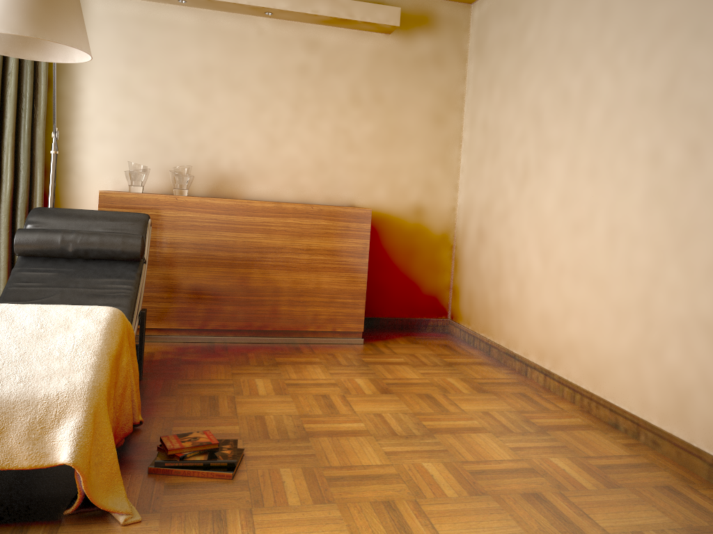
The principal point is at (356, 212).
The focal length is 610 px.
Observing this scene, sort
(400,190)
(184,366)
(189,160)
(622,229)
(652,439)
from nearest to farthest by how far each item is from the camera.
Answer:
(652,439) → (622,229) → (184,366) → (189,160) → (400,190)

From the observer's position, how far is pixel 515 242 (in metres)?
3.76

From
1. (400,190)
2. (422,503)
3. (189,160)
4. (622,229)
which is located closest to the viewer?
(422,503)

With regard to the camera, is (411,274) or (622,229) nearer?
(622,229)

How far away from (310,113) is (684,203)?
2.59 meters

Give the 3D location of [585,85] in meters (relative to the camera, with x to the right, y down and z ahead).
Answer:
(1.18, -0.65, 3.17)

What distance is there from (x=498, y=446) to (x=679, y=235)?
3.68 ft

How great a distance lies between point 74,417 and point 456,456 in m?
1.37

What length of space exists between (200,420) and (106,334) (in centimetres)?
75

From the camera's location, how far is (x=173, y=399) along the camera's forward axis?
108 inches

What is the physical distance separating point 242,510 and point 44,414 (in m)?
0.63

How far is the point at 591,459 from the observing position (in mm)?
2390

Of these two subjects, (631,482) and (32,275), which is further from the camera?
(32,275)

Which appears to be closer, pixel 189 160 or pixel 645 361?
pixel 645 361

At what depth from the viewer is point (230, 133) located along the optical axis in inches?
166

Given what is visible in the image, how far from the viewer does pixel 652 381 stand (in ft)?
8.46

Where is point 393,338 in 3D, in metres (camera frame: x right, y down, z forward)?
(0.25, 0.89, 4.28)

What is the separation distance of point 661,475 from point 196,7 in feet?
12.2

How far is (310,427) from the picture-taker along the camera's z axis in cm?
252

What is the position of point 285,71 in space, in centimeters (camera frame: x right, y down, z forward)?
(-50, -98, 430)

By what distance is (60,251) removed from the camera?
288 cm

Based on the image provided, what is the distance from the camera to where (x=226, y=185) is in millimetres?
4231

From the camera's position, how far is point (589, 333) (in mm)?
3007
